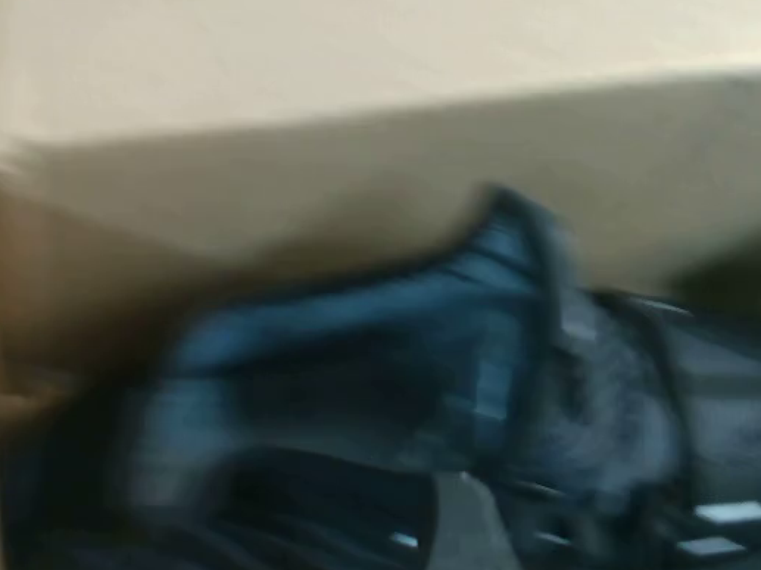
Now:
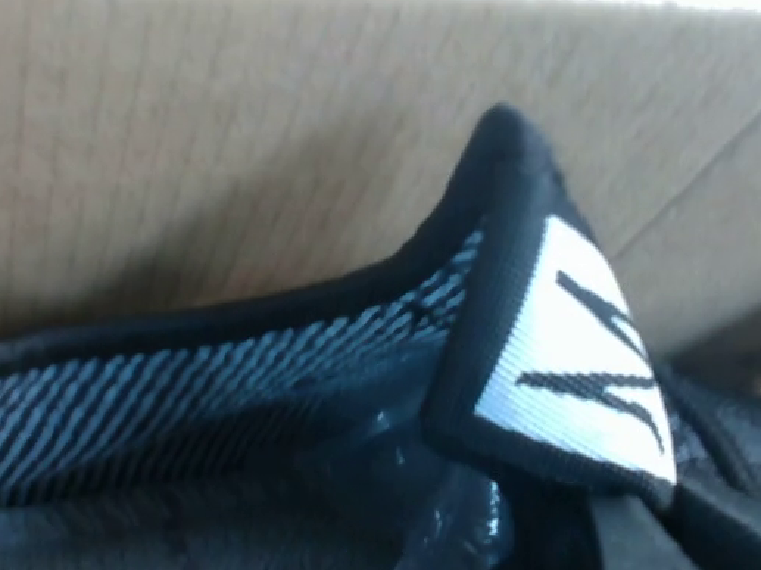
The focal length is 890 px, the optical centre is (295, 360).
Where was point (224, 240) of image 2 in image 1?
[339, 227]
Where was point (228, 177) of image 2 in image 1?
[339, 196]
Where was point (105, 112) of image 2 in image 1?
[269, 176]
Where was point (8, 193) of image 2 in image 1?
[218, 219]
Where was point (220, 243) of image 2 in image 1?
[337, 229]
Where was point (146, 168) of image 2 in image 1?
[292, 198]
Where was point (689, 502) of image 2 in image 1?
on the gripper
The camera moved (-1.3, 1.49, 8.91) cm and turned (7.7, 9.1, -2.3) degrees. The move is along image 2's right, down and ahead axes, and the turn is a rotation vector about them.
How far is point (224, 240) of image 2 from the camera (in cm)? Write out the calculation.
Match in image 1: (339, 227)
Lens distortion: small
Corrected for the turn = (339, 227) rotated by (-7.7, -9.1, 2.3) degrees = (200, 346)
Disparity in y = 346 - 240 = 106 px
Pixels from centre = 346 - 360 = -14 px
Depth = (focal length * move down - pixels from centre * move ahead) / disparity = (890 * 1.49 - (-14) * 8.91) / 106 = (1326.1 - (-124.74)) / 106 = 1450.84 / 106 = 13.7 cm
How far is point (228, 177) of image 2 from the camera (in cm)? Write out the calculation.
Match in image 1: (339, 196)
Lens distortion: small
Corrected for the turn = (339, 196) rotated by (-7.7, -9.1, 2.3) degrees = (202, 316)
Disparity in y = 316 - 177 = 139 px
Pixels from centre = 316 - 360 = -44 px
Depth = (focal length * move down - pixels from centre * move ahead) / disparity = (890 * 1.49 - (-44) * 8.91) / 139 = (1326.1 - (-392.04)) / 139 = 1718.14 / 139 = 12.4 cm
